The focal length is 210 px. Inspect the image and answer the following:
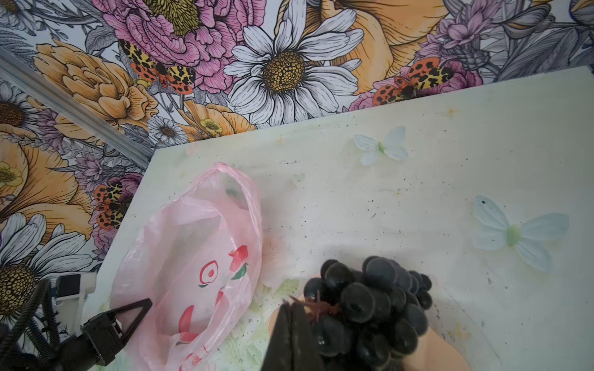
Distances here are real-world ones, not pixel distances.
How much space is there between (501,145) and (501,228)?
0.147m

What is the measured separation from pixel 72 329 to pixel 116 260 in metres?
0.293

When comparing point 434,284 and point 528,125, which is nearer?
point 434,284

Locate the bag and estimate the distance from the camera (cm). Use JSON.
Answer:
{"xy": [193, 257], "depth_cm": 49.2}

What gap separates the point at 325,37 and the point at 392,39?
0.410 ft

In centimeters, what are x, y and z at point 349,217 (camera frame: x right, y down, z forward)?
(11.1, 4.2, 40.0)

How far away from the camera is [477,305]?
0.284 m

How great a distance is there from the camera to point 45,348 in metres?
0.291

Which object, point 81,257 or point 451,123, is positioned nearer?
point 451,123

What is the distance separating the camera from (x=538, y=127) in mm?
355

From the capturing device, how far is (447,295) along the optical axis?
300mm

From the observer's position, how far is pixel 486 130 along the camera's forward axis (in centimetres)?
38.3

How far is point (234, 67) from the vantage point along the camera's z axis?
0.468 meters

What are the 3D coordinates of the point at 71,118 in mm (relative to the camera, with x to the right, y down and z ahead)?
(-637, -203, 600)

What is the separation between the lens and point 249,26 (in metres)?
0.395

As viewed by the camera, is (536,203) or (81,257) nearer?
(536,203)

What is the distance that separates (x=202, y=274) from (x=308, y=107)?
1.484 feet

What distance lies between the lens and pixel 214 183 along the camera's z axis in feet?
1.293
